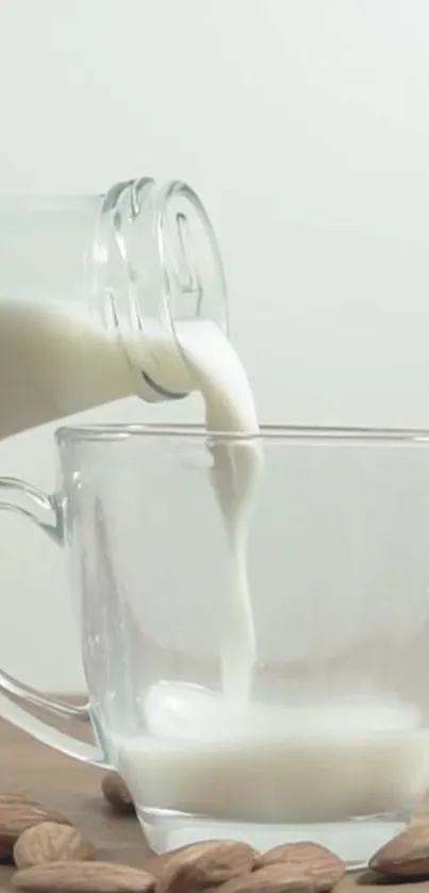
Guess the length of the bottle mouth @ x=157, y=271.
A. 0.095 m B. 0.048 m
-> B
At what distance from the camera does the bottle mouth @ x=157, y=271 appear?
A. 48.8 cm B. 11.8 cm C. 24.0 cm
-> A
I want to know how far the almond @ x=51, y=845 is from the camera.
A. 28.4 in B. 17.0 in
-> B
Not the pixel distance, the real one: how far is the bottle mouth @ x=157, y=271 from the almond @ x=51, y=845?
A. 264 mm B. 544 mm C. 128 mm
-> C
